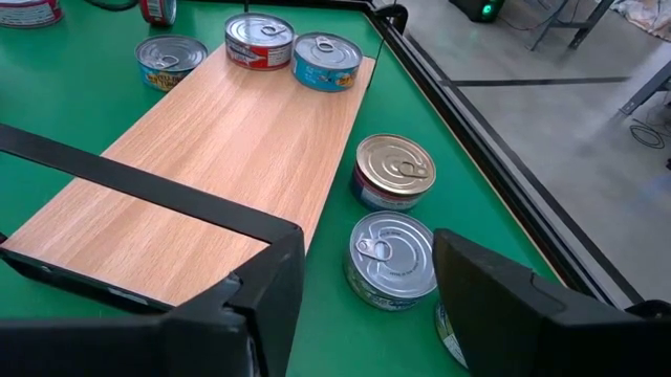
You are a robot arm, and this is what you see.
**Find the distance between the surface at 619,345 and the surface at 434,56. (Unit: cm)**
They're about 293.5 cm apart.

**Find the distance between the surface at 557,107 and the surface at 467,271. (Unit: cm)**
They're about 293.1 cm apart.

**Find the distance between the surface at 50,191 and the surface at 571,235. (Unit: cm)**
They're about 195.5 cm apart.

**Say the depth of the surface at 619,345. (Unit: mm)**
The depth is 45 mm.

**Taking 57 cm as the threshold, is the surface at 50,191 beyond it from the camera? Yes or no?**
no

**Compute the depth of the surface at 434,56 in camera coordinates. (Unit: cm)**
Roughly 267.0 cm.

